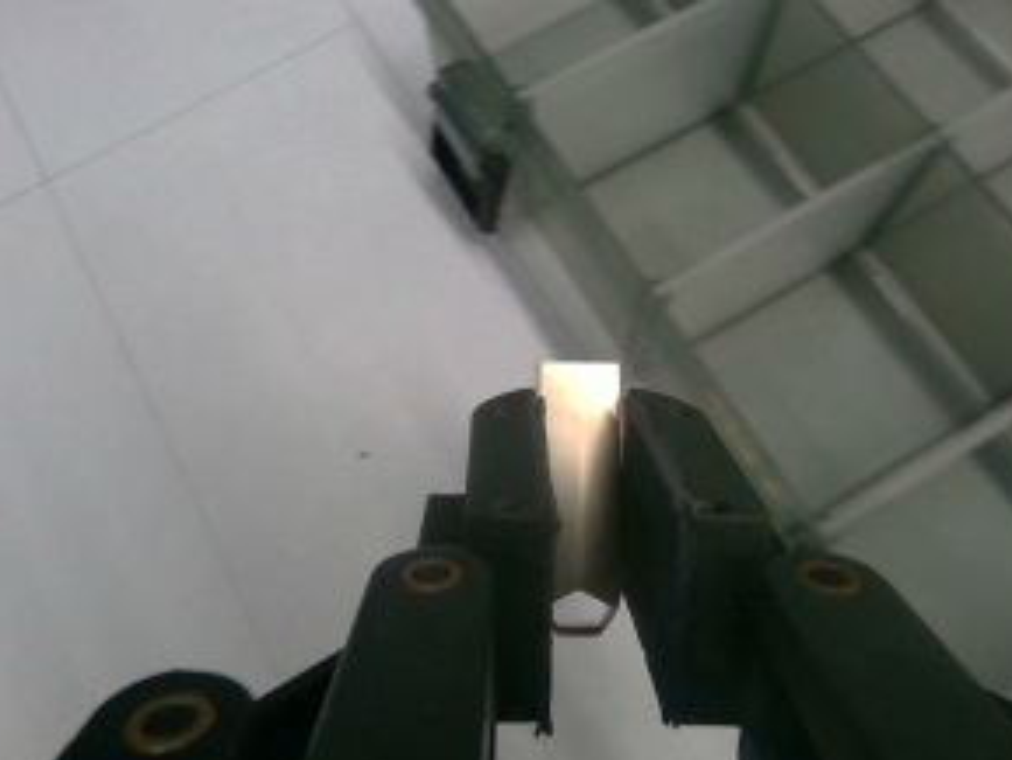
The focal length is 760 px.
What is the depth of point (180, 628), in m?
0.162
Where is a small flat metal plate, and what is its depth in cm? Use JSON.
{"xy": [579, 429], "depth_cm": 9.8}
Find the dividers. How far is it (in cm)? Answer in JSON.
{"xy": [894, 173], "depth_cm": 14.3}
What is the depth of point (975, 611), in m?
0.154
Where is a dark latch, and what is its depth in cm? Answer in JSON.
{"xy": [470, 117], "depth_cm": 15.6}
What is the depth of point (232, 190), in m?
0.192
